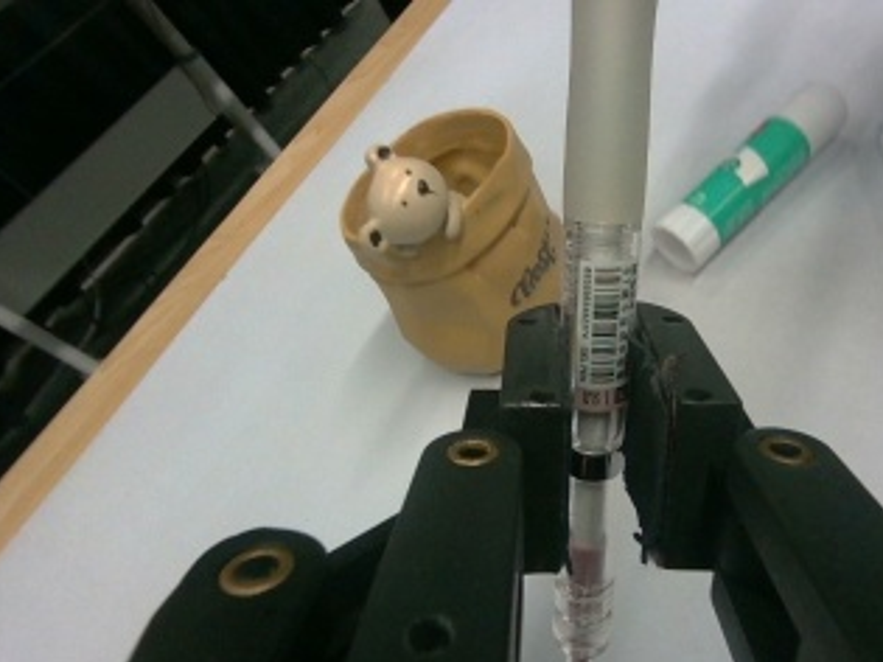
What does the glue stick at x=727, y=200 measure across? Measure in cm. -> Something like 2.2 cm.
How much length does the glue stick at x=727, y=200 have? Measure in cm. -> Roughly 9.9 cm.
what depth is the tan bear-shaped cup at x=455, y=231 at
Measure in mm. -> Depth: 205 mm.
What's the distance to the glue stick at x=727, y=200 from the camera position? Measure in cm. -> 24.2 cm, roughly.
